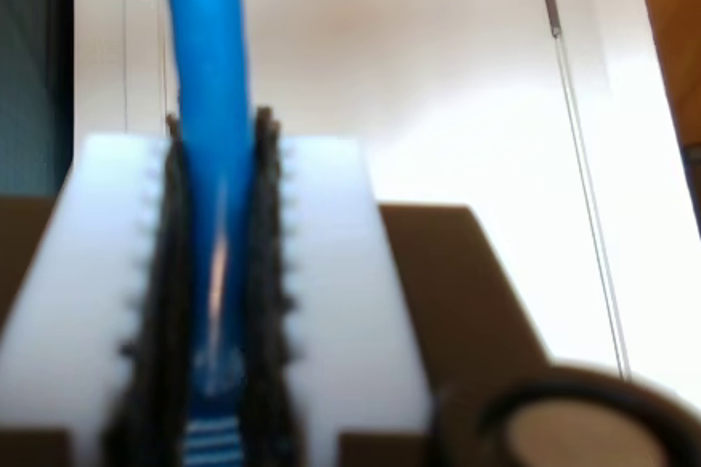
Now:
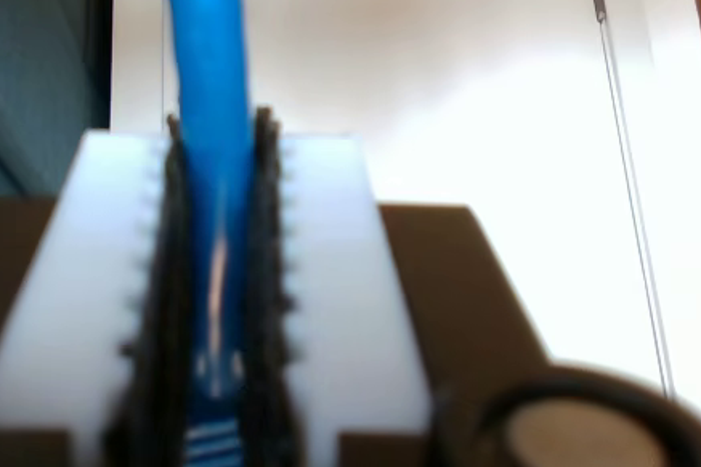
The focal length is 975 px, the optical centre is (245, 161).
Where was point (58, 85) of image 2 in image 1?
[19, 113]
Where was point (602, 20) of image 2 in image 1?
[557, 35]
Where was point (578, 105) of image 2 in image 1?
[535, 119]
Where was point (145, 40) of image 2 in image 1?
[106, 64]
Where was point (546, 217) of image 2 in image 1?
[506, 231]
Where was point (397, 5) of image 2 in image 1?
[356, 24]
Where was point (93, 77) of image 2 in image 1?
[55, 102]
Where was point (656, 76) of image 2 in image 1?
[611, 89]
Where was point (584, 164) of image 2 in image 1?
[542, 178]
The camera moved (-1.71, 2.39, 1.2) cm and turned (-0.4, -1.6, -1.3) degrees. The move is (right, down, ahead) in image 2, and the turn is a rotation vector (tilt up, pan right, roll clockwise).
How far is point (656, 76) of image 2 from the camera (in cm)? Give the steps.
Same point in image 1: (611, 89)
Lens distortion: small
Corrected for the turn = (611, 89) rotated by (0.4, 1.6, 1.3) degrees = (644, 90)
Shift in y = 90 - 76 = 14 px
Pixels from centre = 90 - 161 = -71 px
Depth = (focal length × move down - pixels from centre × move ahead) / shift = (975 × 2.39 - (-71) × 1.2) / 14 = (2330.25 - (-85.2)) / 14 = 2415.45 / 14 = 172.5 cm
